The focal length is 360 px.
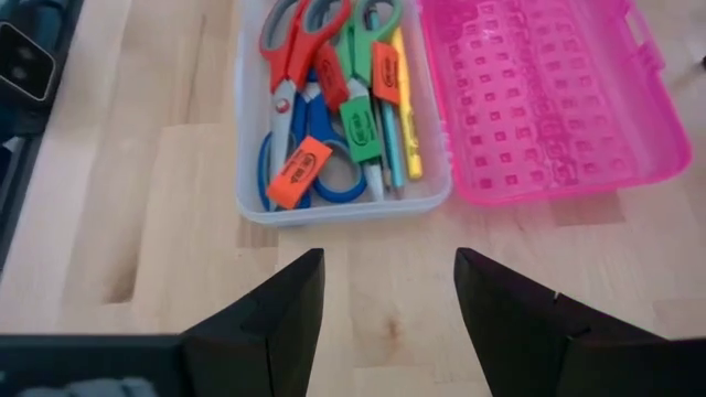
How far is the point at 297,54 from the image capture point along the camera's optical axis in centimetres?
26.5

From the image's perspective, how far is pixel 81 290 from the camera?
23.1 centimetres

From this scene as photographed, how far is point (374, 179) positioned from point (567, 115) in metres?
0.15

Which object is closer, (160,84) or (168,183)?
(168,183)

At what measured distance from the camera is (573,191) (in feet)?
0.74

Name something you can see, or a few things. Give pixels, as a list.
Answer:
- clear box (343, 199)

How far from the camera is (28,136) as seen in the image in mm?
273

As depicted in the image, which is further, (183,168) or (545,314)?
(183,168)

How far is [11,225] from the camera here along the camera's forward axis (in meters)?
0.25

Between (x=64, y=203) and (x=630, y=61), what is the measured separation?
402mm

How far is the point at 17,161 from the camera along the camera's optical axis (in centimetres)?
26.6

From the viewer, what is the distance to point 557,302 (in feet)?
0.23

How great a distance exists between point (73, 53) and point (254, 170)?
0.21 metres

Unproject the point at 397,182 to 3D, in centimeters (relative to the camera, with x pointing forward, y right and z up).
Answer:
(24.0, 2.9, 1.2)

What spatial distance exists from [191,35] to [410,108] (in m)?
0.20

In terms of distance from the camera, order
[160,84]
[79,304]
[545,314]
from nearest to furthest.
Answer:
[545,314] < [79,304] < [160,84]

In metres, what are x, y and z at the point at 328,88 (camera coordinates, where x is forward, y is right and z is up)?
(0.256, -0.019, 0.080)

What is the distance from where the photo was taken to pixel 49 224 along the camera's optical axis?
24.7cm
